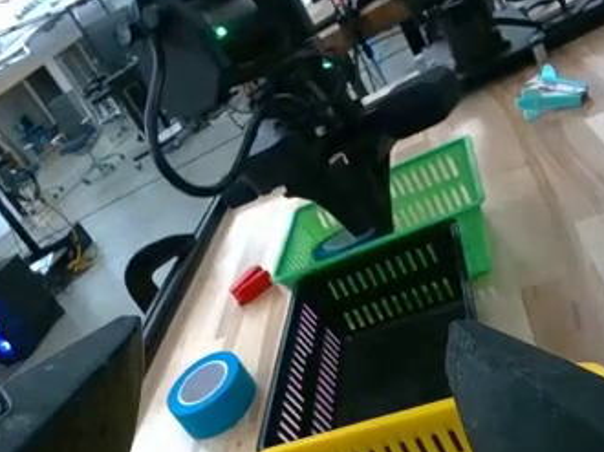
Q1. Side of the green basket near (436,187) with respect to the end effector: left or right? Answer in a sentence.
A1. To line up with the green basket near (436,187), the gripper must shift right.

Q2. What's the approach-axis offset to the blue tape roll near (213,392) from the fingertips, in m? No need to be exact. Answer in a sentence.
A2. The approach depth from the fingertips to the blue tape roll near (213,392) is about 0.25 m.

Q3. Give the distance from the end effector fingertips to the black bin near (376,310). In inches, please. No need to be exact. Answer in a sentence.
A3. The gap between the jaw tips and the black bin near (376,310) is about 12 in.

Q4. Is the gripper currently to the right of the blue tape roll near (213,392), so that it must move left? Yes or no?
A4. Yes

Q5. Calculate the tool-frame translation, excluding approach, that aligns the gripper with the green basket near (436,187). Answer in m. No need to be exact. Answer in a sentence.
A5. The alignment correction needed for the green basket near (436,187) in the tool frame is 0.14 m right and 0.05 m down.

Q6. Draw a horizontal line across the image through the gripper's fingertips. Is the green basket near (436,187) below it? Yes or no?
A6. No.

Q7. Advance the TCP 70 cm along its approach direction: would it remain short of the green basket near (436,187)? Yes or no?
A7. No

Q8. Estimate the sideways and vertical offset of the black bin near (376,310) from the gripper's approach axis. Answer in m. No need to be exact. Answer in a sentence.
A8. To center the black bin near (376,310) on the tool axis, the gripper moves 0.08 m right and 0.12 m down.

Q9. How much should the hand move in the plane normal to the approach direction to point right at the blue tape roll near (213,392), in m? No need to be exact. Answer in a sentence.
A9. In the gripper frame, pointing the fingers straight at the blue tape roll near (213,392) calls for a shift of 0.04 m left and 0.17 m down.

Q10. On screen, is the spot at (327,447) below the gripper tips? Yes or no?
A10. Yes.

